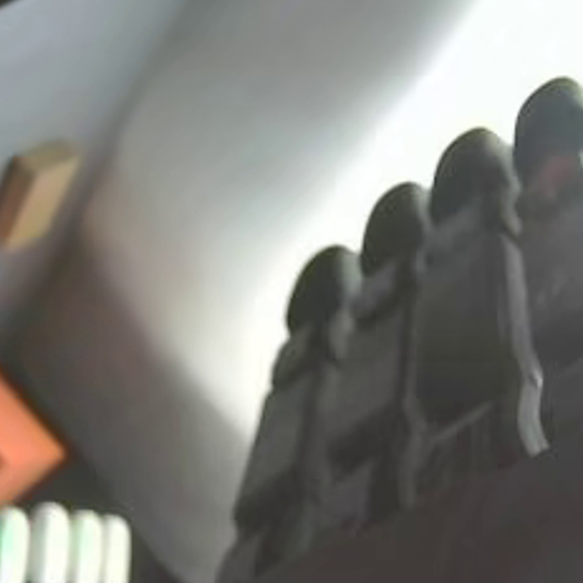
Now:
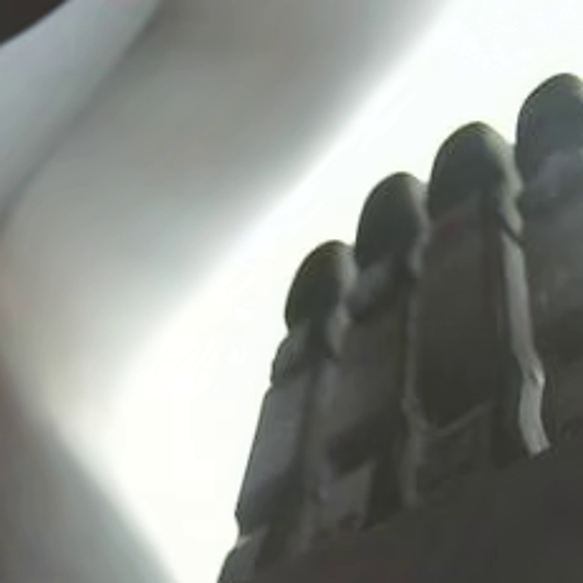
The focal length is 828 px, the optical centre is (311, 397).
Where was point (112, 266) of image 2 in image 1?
[221, 194]
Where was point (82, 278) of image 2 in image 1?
[192, 210]
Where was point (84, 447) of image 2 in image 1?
[211, 382]
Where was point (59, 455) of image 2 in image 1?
[188, 390]
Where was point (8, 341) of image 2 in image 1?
[128, 279]
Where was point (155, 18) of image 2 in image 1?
out of view
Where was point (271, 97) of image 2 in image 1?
out of view
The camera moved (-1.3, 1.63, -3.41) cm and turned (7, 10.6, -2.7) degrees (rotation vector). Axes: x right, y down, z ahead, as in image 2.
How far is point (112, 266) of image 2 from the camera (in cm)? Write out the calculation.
Same point in image 1: (221, 194)
Lens distortion: small
Corrected for the turn = (221, 194) rotated by (-7, -10.6, 2.7) degrees = (72, 286)
Shift in x = 72 - 112 = -40 px
Pixels from centre = 72 - 311 = -239 px
Depth = (focal length * move right - pixels from centre * move ahead) / shift = (828 * (-1.3) - (-239) * (-3.41)) / (-40) = (-1076.4 - 814.99) / (-40) = -1891.39 / (-40) = 47.3 cm
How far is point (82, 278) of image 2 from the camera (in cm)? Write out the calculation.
Same point in image 1: (192, 210)
Lens distortion: small
Corrected for the turn = (192, 210) rotated by (-7, -10.6, 2.7) degrees = (41, 299)
Shift in x = 41 - 82 = -41 px
Pixels from centre = 41 - 311 = -270 px
Depth = (focal length * move right - pixels from centre * move ahead) / shift = (828 * (-1.3) - (-270) * (-3.41)) / (-41) = (-1076.4 - 920.7) / (-41) = -1997.1 / (-41) = 48.7 cm
